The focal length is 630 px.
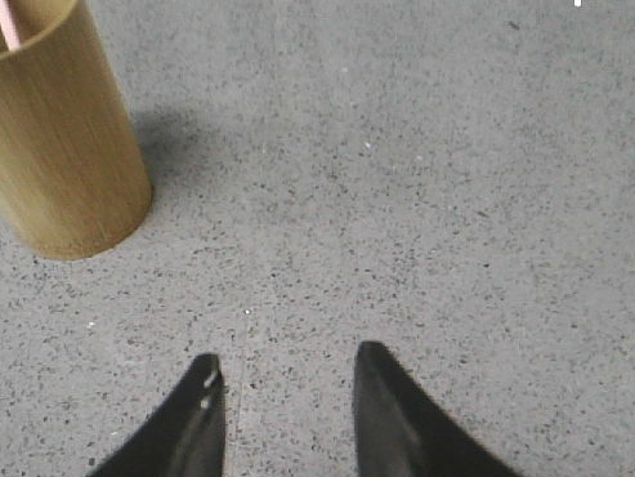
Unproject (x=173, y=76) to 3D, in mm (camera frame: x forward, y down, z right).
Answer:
(428, -111, -99)

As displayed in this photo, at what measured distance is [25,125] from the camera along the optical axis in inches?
10.17

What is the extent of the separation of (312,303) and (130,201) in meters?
0.111

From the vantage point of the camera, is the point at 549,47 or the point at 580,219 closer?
the point at 580,219

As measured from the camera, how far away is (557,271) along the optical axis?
322mm

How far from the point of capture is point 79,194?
0.300 m

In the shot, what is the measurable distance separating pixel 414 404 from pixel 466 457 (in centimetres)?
1.4

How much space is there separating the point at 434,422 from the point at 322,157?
298 millimetres

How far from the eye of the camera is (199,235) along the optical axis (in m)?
0.344

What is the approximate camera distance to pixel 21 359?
0.991 ft

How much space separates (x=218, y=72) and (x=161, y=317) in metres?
0.192

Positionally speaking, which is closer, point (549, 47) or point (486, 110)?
point (486, 110)

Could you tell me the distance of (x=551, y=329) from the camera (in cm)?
30.3

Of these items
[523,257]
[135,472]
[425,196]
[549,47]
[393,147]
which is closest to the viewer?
[135,472]

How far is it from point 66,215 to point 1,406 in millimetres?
93

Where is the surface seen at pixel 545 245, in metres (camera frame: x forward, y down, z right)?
(0.332, 0.003, 0.116)

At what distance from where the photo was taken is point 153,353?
0.301 m

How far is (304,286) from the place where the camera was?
322 mm

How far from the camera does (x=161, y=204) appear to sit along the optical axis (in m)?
0.358

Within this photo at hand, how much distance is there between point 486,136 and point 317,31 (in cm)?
15.1

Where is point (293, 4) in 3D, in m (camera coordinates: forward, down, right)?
(0.475, -0.176, -0.018)

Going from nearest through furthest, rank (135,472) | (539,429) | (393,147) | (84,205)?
1. (135,472)
2. (539,429)
3. (84,205)
4. (393,147)
